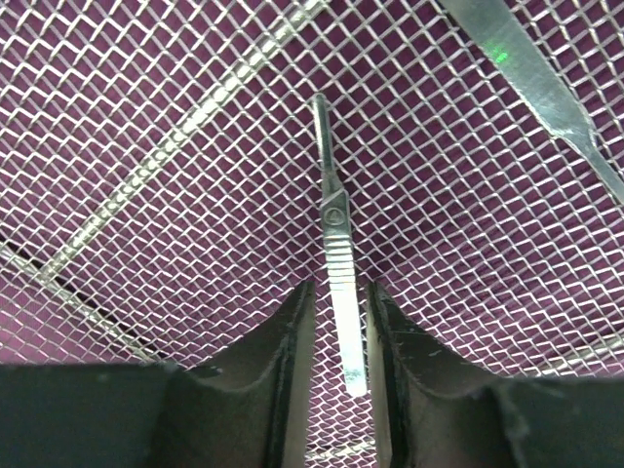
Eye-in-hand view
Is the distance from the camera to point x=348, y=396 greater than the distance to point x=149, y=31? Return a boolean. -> True
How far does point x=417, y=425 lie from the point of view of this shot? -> Approximately 6.3 cm
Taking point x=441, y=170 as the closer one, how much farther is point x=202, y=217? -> Approximately 2.2 cm
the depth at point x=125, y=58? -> Approximately 12.2 cm
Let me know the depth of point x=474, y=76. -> Approximately 11.0 cm
